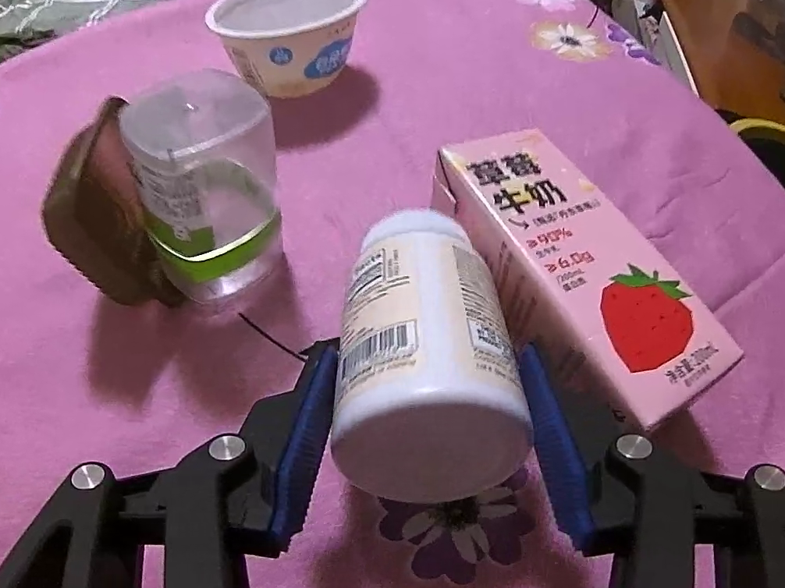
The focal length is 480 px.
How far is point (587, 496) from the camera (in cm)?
6.6
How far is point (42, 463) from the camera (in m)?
0.120
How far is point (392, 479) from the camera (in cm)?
10.4
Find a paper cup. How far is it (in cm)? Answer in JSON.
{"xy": [268, 19], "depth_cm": 26.3}
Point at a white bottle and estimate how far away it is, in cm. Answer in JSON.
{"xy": [433, 416], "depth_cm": 9.3}
